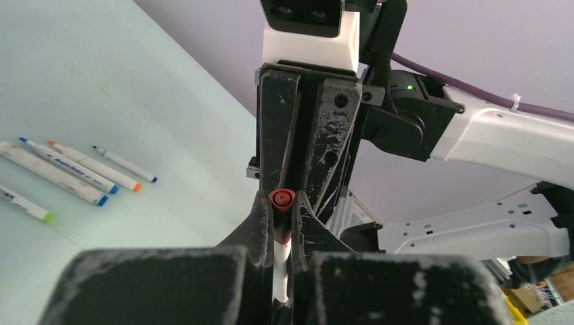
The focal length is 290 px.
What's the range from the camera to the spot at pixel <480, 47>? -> 52.4 cm
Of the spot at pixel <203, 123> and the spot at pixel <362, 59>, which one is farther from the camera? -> the spot at pixel <203, 123>
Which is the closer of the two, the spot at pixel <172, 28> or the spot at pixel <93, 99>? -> the spot at pixel <93, 99>
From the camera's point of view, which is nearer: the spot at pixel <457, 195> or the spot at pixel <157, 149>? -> the spot at pixel <157, 149>
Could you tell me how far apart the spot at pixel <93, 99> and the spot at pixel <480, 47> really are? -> 64.8 cm
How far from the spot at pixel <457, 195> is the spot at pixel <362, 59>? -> 57.4 cm
